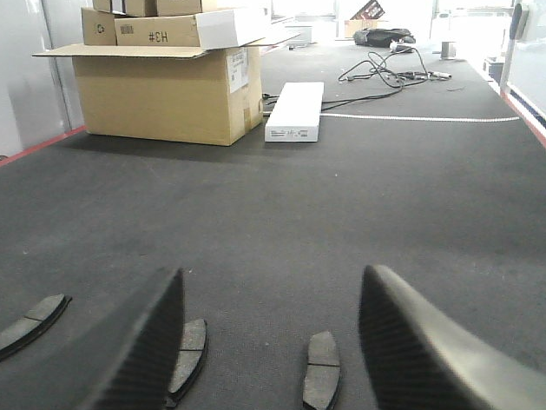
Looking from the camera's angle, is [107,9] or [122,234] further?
[107,9]

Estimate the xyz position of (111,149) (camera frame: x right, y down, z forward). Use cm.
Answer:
(-42.7, -14.6, 113.1)

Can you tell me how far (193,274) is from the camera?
611 mm

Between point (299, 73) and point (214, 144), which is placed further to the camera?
point (299, 73)

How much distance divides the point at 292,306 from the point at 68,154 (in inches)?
32.79

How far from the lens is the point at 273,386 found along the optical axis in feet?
1.434

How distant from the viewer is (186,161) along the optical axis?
1.029m

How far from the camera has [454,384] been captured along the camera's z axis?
0.238ft

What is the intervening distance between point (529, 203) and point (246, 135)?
2.321ft

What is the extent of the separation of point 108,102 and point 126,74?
107 millimetres

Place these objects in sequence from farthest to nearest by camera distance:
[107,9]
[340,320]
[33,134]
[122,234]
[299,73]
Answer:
1. [299,73]
2. [33,134]
3. [107,9]
4. [122,234]
5. [340,320]

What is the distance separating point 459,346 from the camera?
0.084 m

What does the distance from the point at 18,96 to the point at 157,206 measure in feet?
2.124

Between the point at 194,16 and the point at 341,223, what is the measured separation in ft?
2.061

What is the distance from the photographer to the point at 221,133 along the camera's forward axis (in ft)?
3.616

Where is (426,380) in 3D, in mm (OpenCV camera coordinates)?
(29, 33, 81)

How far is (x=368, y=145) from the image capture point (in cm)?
108.4

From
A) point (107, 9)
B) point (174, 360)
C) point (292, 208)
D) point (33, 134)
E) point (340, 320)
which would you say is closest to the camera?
point (174, 360)

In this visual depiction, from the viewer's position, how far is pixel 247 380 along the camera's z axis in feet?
1.460

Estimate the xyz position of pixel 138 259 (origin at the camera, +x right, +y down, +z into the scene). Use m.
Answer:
(-0.203, 0.082, 0.652)

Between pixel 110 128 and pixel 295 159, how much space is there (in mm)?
560

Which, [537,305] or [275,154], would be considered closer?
[537,305]

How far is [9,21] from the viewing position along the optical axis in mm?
1099
